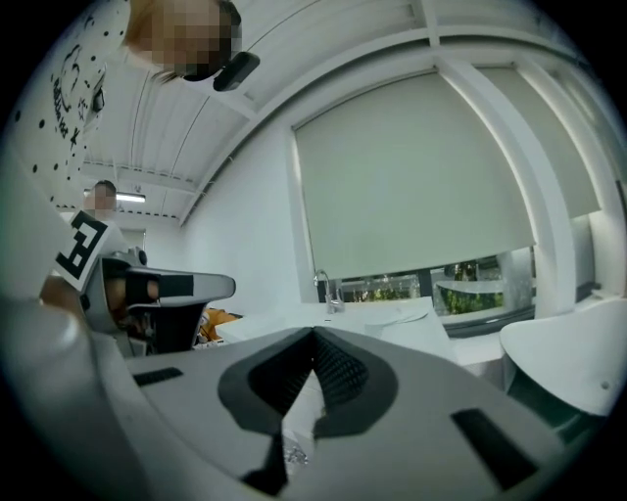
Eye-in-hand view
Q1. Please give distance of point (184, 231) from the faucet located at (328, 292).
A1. They're about 402 centimetres apart.

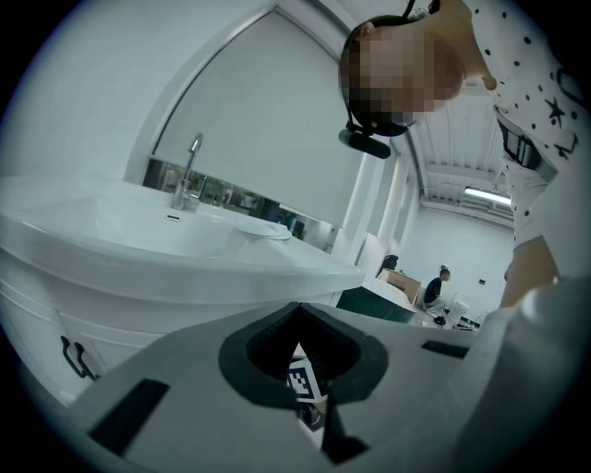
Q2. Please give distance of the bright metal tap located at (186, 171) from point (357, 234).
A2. They're about 135 centimetres apart.

